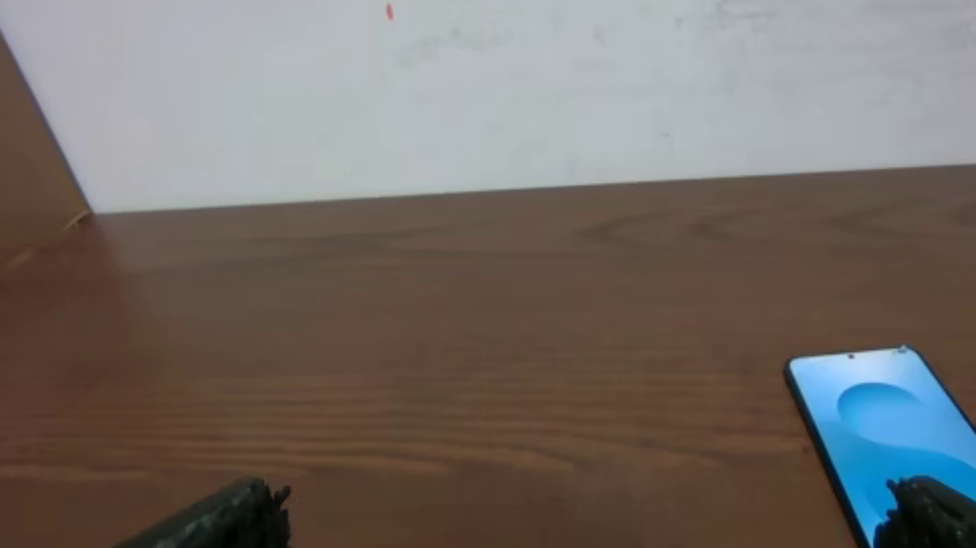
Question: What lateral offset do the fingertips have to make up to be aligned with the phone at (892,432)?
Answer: Roughly 150 millimeters right for the phone at (892,432).

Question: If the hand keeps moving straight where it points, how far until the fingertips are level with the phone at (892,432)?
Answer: The phone at (892,432): 177 millimeters.

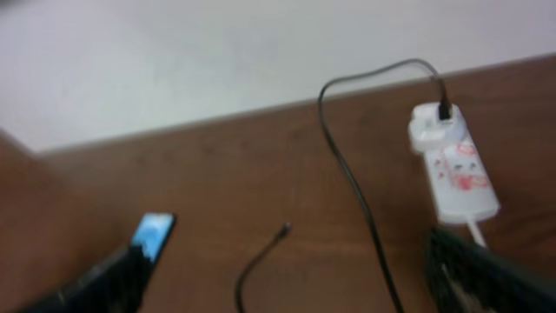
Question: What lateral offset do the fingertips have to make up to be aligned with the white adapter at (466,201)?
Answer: Roughly 229 millimeters right for the white adapter at (466,201).

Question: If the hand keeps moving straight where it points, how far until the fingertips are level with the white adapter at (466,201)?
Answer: The white adapter at (466,201): 215 millimeters.

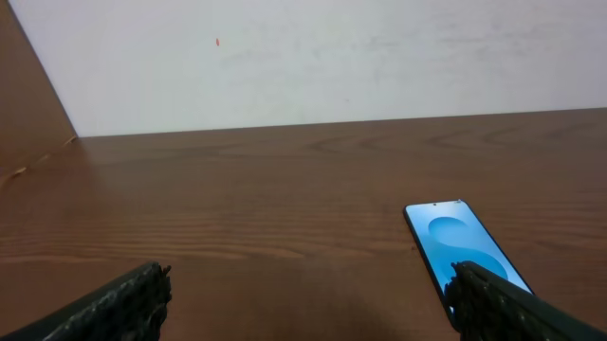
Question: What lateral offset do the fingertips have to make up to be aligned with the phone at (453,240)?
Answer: Roughly 150 millimeters right for the phone at (453,240).

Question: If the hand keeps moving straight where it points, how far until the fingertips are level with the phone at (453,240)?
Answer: The phone at (453,240): 177 millimeters.

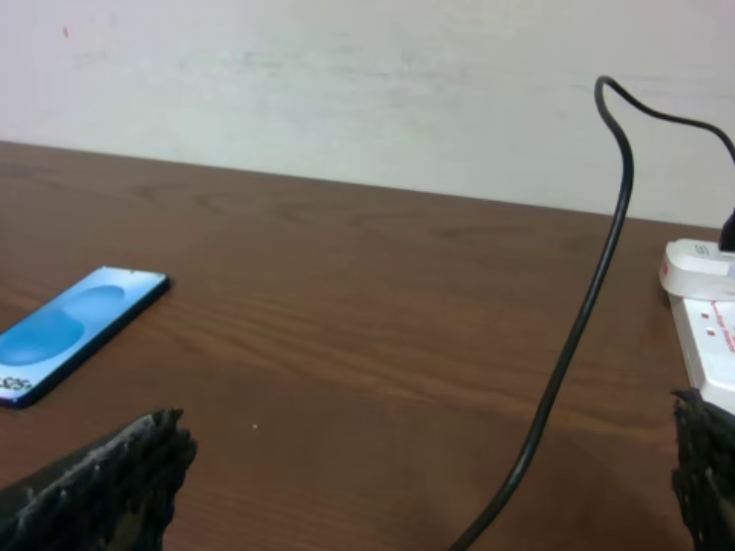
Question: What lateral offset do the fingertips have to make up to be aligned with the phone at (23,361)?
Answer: Roughly 274 millimeters left for the phone at (23,361).

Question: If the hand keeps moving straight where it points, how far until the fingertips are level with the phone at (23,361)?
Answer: The phone at (23,361): 209 millimeters.

